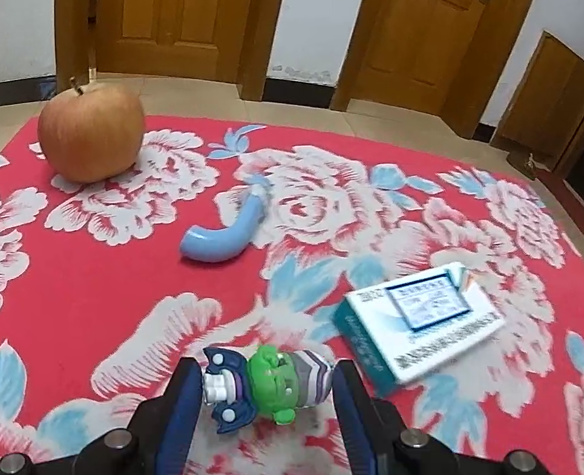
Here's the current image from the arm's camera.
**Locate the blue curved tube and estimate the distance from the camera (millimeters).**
(224, 235), 187 millimetres

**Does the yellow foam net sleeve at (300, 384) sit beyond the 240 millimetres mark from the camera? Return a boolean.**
I can't see the yellow foam net sleeve here.

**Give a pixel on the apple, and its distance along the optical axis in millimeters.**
(91, 132), 186 millimetres

